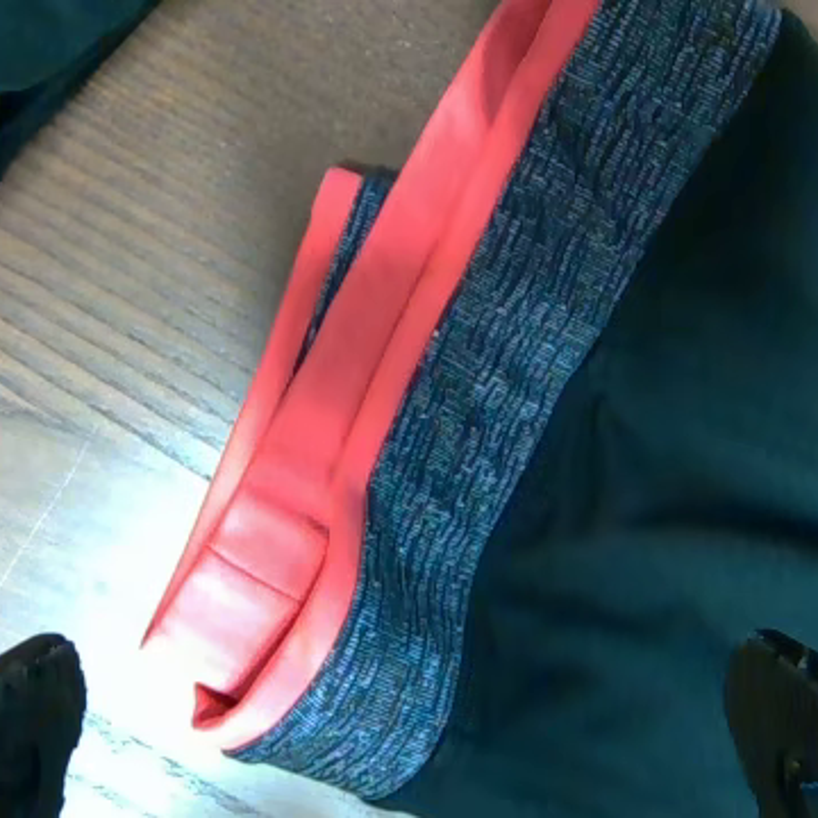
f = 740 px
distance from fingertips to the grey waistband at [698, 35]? About 16 centimeters
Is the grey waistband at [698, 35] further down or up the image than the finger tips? Up
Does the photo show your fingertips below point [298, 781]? No
